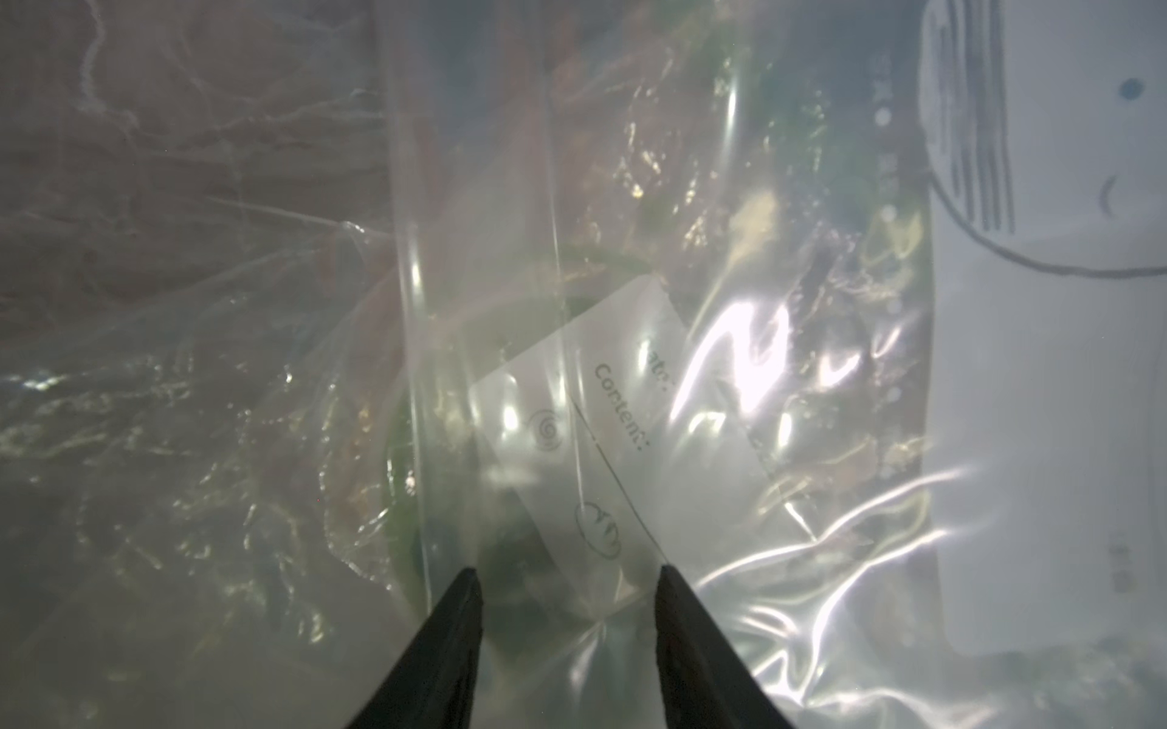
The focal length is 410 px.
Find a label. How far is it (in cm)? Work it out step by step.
Position in the image: (617, 441)
Edge pixels: (549, 337), (682, 573)
Size in the image = √((682 - 549)² + (573 - 337)²) = 271 px
Real size ≈ 6.4 cm
Depth = focal length · real size / size in the image = 410 · 6.4 / 271 = 9.7 cm
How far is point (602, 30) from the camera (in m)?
0.115
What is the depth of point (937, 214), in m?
0.112
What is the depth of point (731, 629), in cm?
10.1
